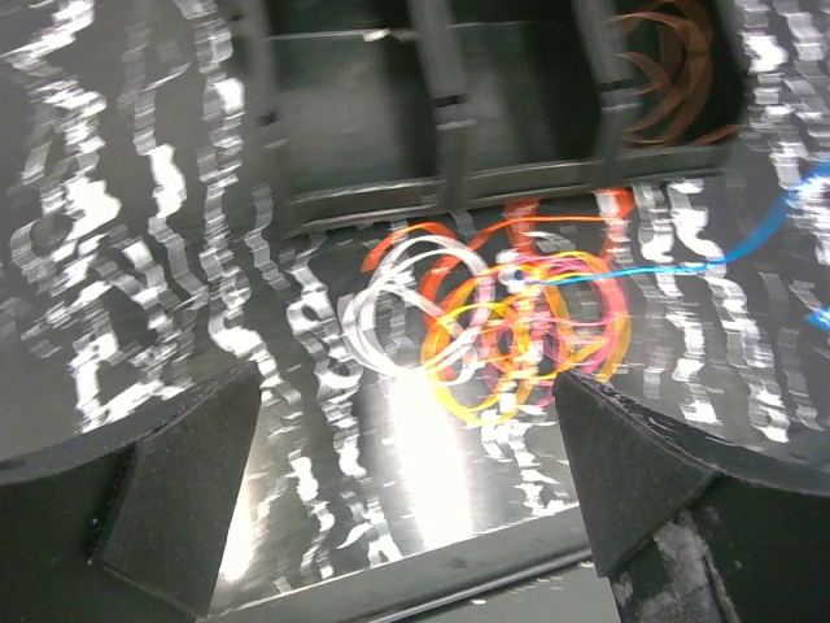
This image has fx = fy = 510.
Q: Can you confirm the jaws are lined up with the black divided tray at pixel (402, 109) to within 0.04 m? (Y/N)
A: N
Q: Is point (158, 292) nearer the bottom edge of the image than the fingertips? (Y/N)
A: N
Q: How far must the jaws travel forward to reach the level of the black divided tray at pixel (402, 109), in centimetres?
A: 30.4 cm
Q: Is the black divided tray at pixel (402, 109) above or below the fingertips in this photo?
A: above
